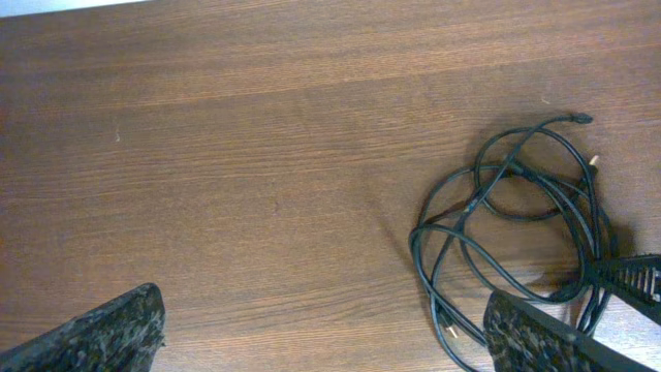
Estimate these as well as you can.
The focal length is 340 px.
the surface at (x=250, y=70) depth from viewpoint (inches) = 16
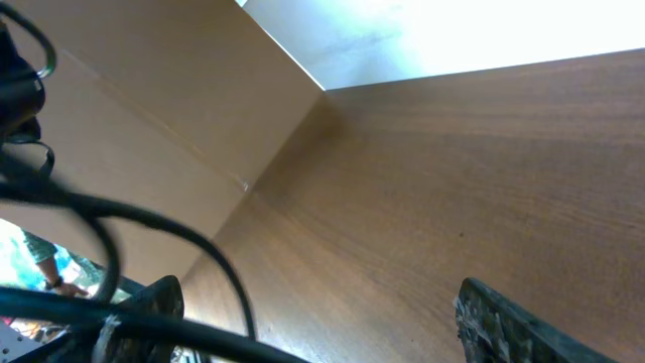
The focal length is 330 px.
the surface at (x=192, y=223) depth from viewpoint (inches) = 39
